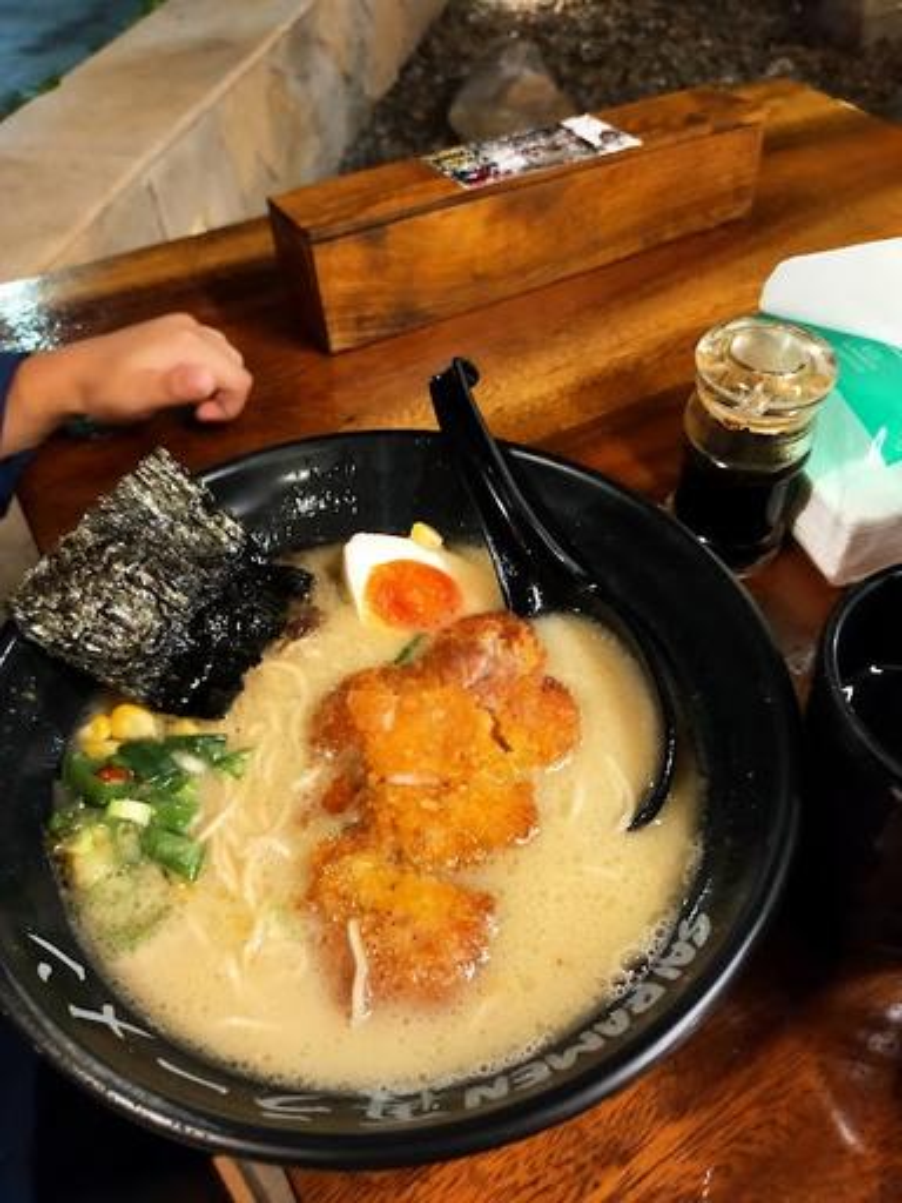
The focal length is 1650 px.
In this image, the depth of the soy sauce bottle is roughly 0.521 m.
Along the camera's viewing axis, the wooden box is 0.656 m out.
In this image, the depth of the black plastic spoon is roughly 0.530 m.
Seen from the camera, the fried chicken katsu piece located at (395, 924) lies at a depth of 0.456 m.
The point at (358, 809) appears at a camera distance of 0.488 m.
